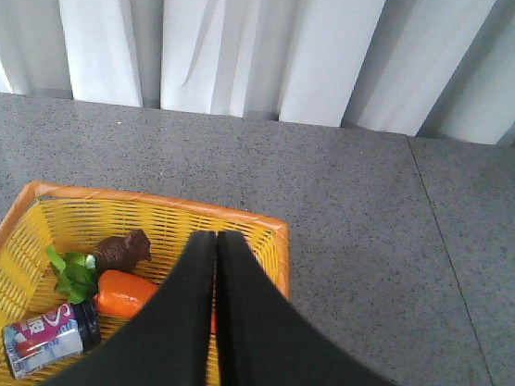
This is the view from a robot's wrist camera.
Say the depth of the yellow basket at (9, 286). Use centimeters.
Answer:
The depth is 44.2 centimeters.
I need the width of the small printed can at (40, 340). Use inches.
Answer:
Maybe 1.6 inches.
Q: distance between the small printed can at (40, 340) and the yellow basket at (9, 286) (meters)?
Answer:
I'd say 0.069 meters.
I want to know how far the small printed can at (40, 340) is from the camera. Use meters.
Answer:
I'd estimate 0.402 meters.
